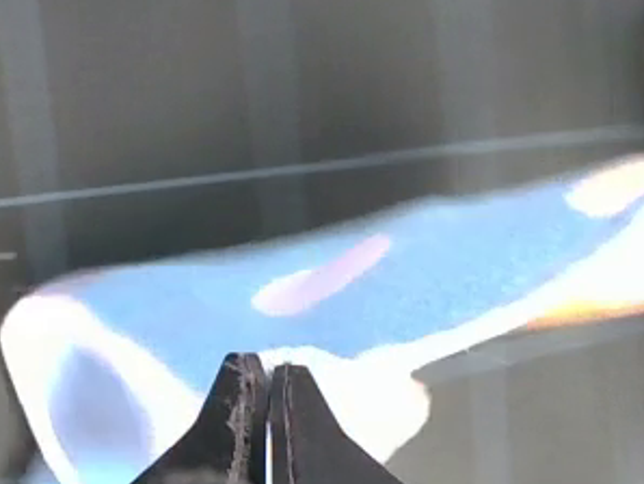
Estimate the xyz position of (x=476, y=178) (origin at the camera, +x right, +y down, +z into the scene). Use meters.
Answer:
(0.079, -0.032, 0.440)

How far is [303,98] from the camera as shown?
1.271 feet

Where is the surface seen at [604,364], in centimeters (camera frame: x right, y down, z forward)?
(16.2, 7.1, 49.3)

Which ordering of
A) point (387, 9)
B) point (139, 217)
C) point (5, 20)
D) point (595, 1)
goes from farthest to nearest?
point (595, 1) > point (387, 9) > point (139, 217) > point (5, 20)

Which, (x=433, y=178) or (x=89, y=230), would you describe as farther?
(x=433, y=178)

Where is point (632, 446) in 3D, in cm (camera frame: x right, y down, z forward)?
(18.5, 12.2, 50.9)

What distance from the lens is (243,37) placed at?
0.371m

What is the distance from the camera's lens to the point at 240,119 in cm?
37.2

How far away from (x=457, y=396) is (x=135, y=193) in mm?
199

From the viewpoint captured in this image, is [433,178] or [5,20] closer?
[5,20]

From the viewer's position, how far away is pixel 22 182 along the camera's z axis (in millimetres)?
326

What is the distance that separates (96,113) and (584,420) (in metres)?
0.322

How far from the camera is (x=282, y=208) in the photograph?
0.383m

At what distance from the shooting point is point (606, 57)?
48.4 centimetres

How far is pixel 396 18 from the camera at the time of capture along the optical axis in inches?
16.20

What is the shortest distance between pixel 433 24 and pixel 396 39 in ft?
0.079

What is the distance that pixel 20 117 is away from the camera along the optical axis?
325 mm

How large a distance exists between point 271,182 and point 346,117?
50 mm

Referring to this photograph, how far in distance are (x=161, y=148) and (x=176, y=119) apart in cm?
1.4

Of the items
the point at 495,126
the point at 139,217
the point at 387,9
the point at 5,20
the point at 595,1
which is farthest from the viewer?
the point at 595,1

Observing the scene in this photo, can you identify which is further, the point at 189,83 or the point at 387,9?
the point at 387,9

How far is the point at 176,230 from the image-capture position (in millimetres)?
358

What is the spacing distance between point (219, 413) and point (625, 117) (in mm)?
438
